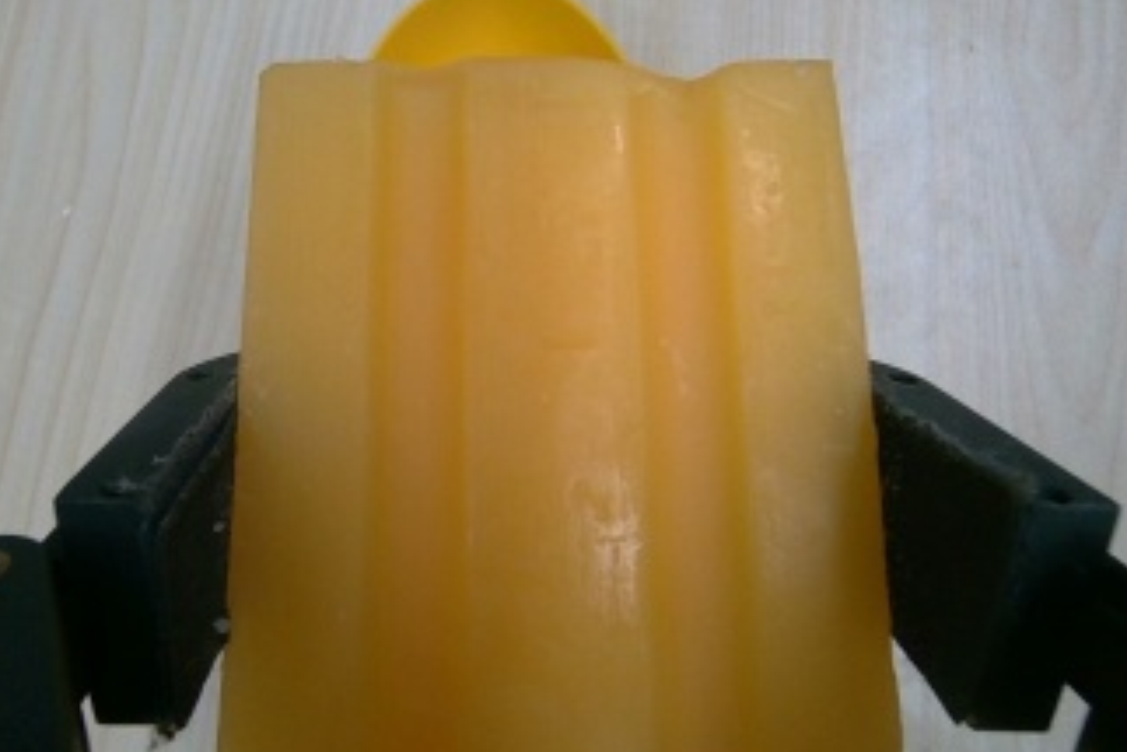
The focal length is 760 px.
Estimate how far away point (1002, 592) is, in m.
0.067
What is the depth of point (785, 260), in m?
0.080
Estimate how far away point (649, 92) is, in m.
0.083
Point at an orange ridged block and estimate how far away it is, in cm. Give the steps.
Pixel: (554, 435)
Edges: (239, 374), (866, 374)
Size in pixels = 866 − 239 = 627 px
Physical size ≈ 6.6 cm
Distance = focal length × physical size / size in pixels = 760 × 6.6 / 627 = 8.0 cm
